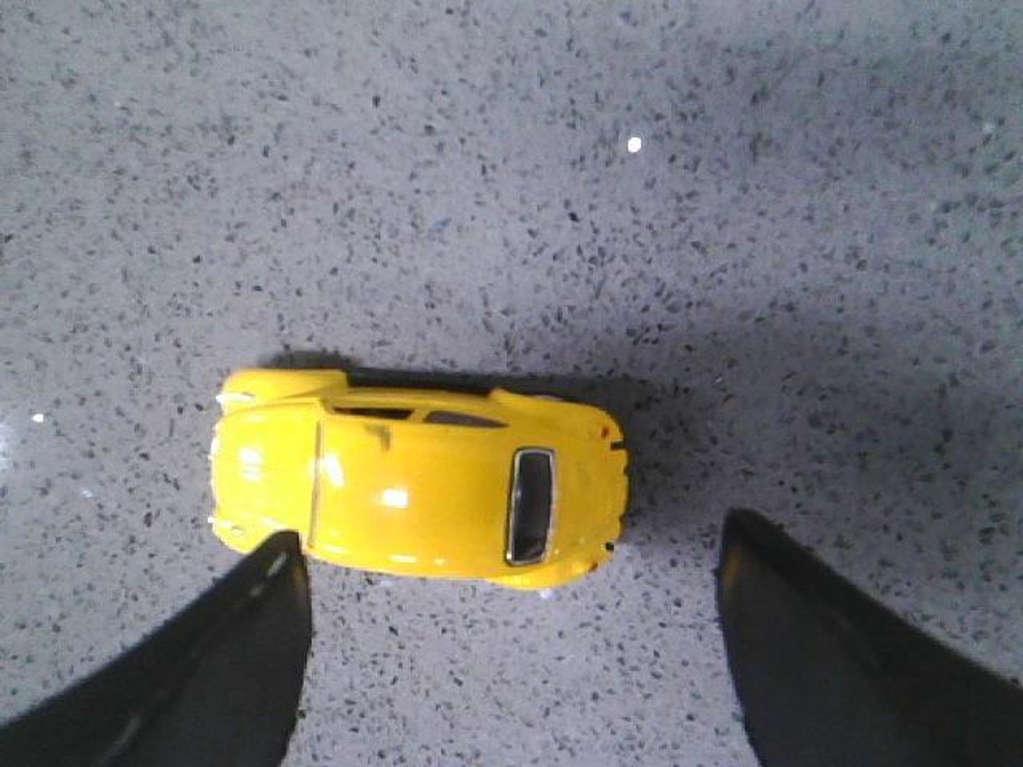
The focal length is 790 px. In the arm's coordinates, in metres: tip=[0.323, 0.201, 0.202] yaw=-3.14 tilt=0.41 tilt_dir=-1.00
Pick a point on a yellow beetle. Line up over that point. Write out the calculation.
Yellow beetle: pixel (499, 486)
Where the gripper would land: (589, 498)
Gap right in the image: about -0.018 m
Gap up in the image: about 0.004 m
Image right, in the arm's axes = (cos(yaw), sin(yaw)) = (cos(-3.14), sin(-3.14)) = (-1.000, -0.002)
Image up, in the arm's axes = (-sin(yaw), cos(yaw)) = (0.002, -1.000)
Move = gap right * image right + gap up * image up = -0.018 * (-1.000, -0.002) + 0.004 * (0.002, -1.000) = (0.018, -0.004) m
Goal = tip + move = (0.323, 0.201) + (0.018, -0.004) = (0.341, 0.197) m
Length of the move = sqrt(0.018^2 + (-0.004)^2) = 0.018 m
Lined up to begin with (within 0.02 m)? 0.018 < 0.02, so yes
